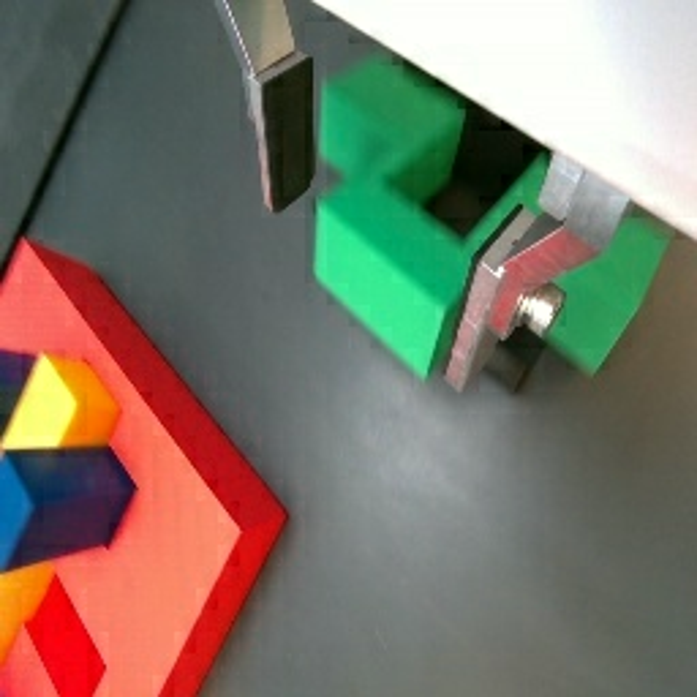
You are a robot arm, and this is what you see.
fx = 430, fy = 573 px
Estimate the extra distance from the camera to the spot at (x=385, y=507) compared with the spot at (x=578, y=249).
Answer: 0.144 metres.
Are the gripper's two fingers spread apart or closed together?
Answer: Spread apart
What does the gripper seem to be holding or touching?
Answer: One of its fingers appears to be against a green, angular block-like piece.
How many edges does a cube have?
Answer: Twelve
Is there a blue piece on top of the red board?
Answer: Yes, there is.
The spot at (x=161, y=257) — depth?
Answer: 0.320 metres.
